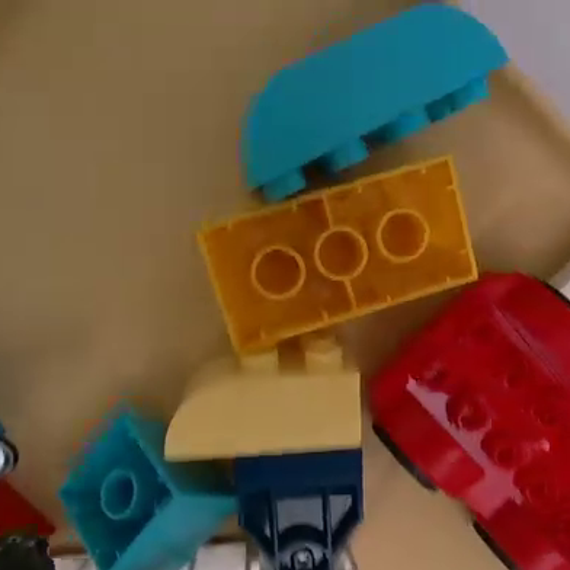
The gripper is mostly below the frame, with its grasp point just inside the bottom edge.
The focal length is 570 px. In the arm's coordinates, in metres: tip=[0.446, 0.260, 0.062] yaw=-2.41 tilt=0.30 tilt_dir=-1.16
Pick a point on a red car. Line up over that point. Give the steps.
Red car: pixel (524, 422)
Going straight down, the gripper lands at: (301, 457)
Gap right in the image ≈ 0.063 m
Gap up in the image ≈ 0.004 m
Image right, in the arm's axes = (cos(yaw), sin(yaw)) = (cos(-2.41), sin(-2.41)) = (-0.744, -0.668)
Image up, in the arm's axes = (-sin(yaw), cos(yaw)) = (0.668, -0.744)
Move = gap right × image right + gap up × image up = 0.063 × (-0.744, -0.668) + 0.004 × (0.668, -0.744) = (-0.044, -0.045) m
Target = tip + move = (0.446, 0.260) + (-0.044, -0.045) = (0.402, 0.215) m
Distance to move = √((-0.044)² + (-0.045)²) = 0.063 m
Lined up to begin with (within 0.02 m)? 0.063 ≥ 0.02, so no
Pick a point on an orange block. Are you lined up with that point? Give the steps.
Orange block: pixel (338, 247)
Going straight down, the gripper lands at: (301, 457)
Gap right in the image ≈ 0.011 m
Gap up in the image ≈ 0.052 m
Image right, in the arm's axes = (cos(yaw), sin(yaw)) = (cos(-2.41), sin(-2.41)) = (-0.744, -0.668)
Image up, in the arm's axes = (-sin(yaw), cos(yaw)) = (0.668, -0.744)
Move = gap right × image right + gap up × image up = 0.011 × (-0.744, -0.668) + 0.052 × (0.668, -0.744) = (0.027, -0.046) m
Target = tip + move = (0.446, 0.260) + (0.027, -0.046) = (0.473, 0.214) m
Distance to move = √(0.027² + (-0.046)²) = 0.053 m
Lined up (within 0.02 m)? 0.053 ≥ 0.02, so no
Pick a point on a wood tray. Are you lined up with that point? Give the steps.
Wood tray: pixel (103, 218)
Going straight down, the gripper lands at: (301, 457)
Gap right in the image ≈ -0.051 m
Gap up in the image ≈ 0.061 m
Image right, in the arm's axes = (cos(yaw), sin(yaw)) = (cos(-2.41), sin(-2.41)) = (-0.744, -0.668)
Image up, in the arm's axes = (-sin(yaw), cos(yaw)) = (0.668, -0.744)
Move = gap right × image right + gap up × image up = -0.051 × (-0.744, -0.668) + 0.061 × (0.668, -0.744) = (0.079, -0.011) m
Target = tip + move = (0.446, 0.260) + (0.079, -0.011) = (0.525, 0.249) m
Distance to move = √(0.079² + (-0.011)²) = 0.080 m
Lined up (within 0.02 m)? 0.080 ≥ 0.02, so no
